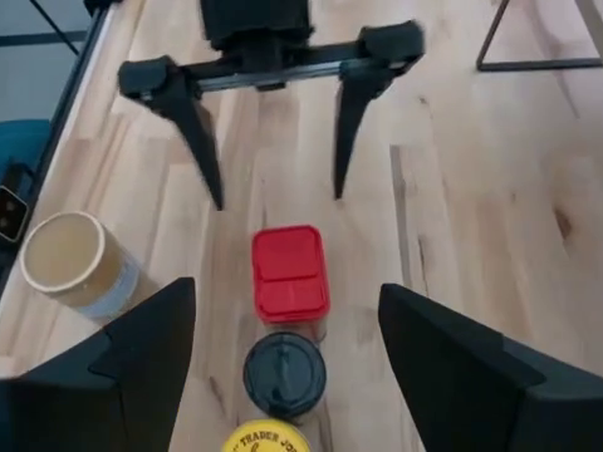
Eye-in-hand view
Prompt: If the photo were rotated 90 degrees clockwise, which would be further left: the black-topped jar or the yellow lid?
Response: The yellow lid

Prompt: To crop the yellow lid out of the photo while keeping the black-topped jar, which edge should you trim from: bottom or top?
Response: Bottom

